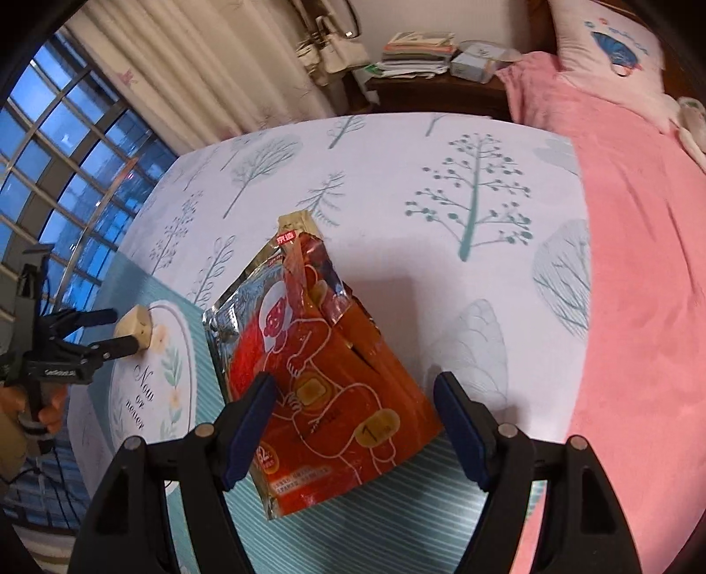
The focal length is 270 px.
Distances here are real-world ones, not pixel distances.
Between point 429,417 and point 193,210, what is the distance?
33.1 cm

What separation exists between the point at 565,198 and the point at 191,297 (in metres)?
0.306

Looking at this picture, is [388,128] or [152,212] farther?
[152,212]

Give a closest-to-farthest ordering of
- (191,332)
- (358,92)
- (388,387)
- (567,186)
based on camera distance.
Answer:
1. (388,387)
2. (567,186)
3. (191,332)
4. (358,92)

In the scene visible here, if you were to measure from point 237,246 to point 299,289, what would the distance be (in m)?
0.127

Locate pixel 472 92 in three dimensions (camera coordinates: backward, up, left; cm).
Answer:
(-50.6, 56.4, -31.6)

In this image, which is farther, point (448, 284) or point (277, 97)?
point (277, 97)

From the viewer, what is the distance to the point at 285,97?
571 millimetres

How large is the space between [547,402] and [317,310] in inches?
4.64

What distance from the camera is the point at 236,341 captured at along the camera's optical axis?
0.475ft

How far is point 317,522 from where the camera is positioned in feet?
0.363

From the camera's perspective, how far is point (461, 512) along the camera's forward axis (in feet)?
0.304

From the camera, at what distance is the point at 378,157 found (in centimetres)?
19.7

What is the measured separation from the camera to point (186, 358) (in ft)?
0.609

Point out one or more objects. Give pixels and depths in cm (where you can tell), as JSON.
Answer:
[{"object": "tube", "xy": [136, 329], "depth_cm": 20.0}, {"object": "pink cover", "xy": [639, 247]}]

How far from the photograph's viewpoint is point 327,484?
0.340 ft

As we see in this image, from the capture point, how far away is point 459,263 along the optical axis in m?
0.141

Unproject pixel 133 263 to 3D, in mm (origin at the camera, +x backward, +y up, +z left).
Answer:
(-306, 62, 337)
